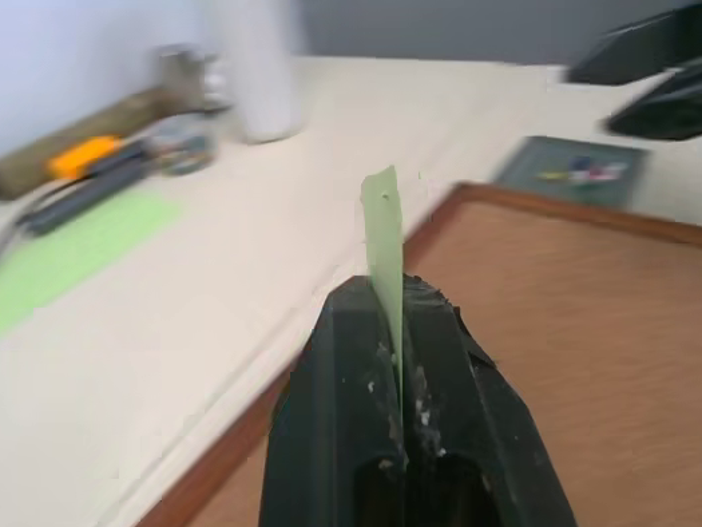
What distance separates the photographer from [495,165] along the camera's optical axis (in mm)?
428

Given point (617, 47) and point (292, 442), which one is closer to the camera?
point (292, 442)

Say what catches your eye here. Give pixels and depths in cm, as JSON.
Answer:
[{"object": "green note", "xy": [380, 237], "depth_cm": 9.0}, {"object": "grey tray", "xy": [574, 170], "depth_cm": 40.0}]

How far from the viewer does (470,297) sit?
29.7 centimetres

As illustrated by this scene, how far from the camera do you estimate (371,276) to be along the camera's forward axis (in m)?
0.087

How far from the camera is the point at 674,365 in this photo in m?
0.243

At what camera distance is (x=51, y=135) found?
54.1 centimetres

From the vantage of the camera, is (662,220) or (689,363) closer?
(689,363)

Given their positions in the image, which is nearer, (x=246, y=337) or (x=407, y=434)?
(x=407, y=434)

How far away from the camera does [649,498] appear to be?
0.198 meters

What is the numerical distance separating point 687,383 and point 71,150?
56.6cm

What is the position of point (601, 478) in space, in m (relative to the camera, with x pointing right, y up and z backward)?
(0.096, -0.082, -0.207)

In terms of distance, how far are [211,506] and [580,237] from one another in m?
0.254

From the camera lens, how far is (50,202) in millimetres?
478

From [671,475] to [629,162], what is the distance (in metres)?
0.264

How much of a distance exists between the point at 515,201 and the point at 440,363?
12.71 inches

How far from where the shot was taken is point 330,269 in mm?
346

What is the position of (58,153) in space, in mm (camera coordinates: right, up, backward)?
(-307, 116, -534)
